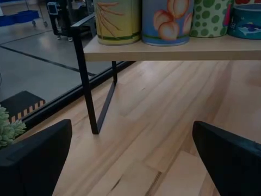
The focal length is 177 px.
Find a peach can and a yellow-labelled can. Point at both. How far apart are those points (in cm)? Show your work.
Peach can: at (168, 20), depth ≈ 21.2 cm
Yellow-labelled can: at (118, 20), depth ≈ 22.1 cm
Difference across the image ≈ 6.0 cm
Depth difference = 22.1 - 21.2 = 0.9 cm
Total distance = sqrt(difference across the image^2 + depth difference^2) = sqrt(6.0^2 + 0.9^2) = 6.1 cm
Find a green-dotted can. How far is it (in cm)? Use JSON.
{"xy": [212, 15], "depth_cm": 22.9}
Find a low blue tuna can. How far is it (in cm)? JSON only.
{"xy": [259, 20], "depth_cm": 21.3}
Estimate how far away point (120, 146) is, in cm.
28.4
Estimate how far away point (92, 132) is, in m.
0.312
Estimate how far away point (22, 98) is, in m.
2.063
